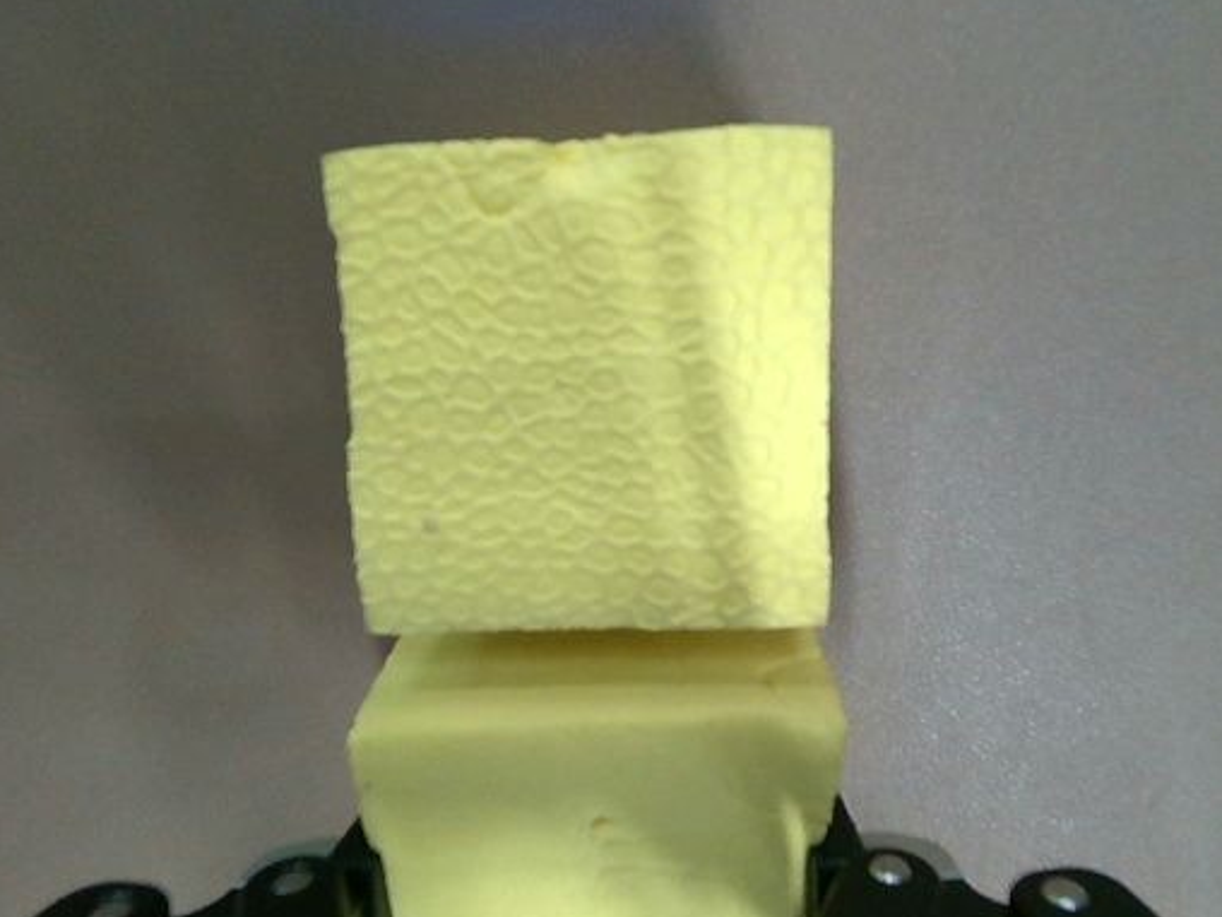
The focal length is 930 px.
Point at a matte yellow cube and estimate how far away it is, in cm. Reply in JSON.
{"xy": [592, 807], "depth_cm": 11.1}
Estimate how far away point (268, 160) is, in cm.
16.8
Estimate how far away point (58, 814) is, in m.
0.192
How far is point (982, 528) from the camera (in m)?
0.174
